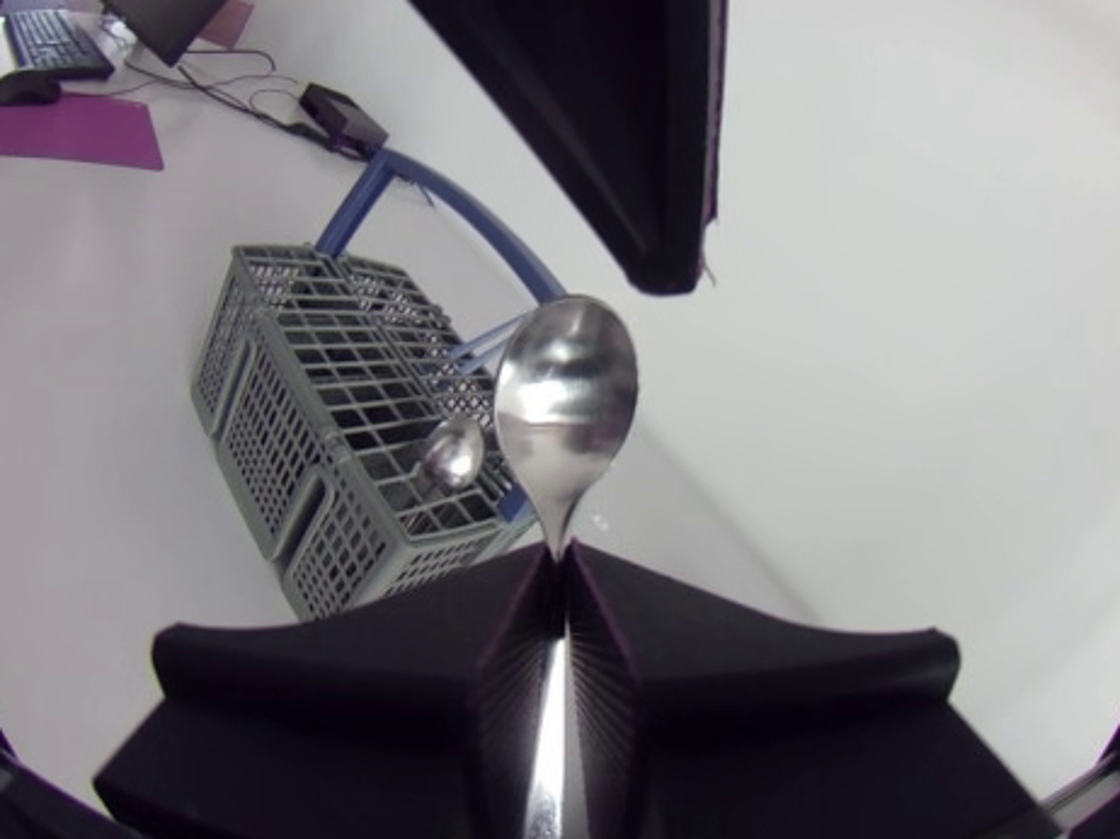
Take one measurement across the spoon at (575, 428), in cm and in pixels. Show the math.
Actual size ≈ 2.4 cm
Endpoints: (493, 408), (625, 441)
Size in the image = √((625 - 493)² + (441 - 408)²) = 136 px
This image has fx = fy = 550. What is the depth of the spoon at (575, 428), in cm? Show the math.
Depth = focal length × actual size / size in the image = 550 × 2.4 / 136 = 9.7 cm
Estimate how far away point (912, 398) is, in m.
0.629
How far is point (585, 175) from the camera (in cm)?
10.2
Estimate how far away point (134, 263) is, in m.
0.362
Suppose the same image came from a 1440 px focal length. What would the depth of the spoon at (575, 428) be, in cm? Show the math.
Depth = focal length × actual size / size in the image = 1440 × 2.4 / 136 = 25.4 cm
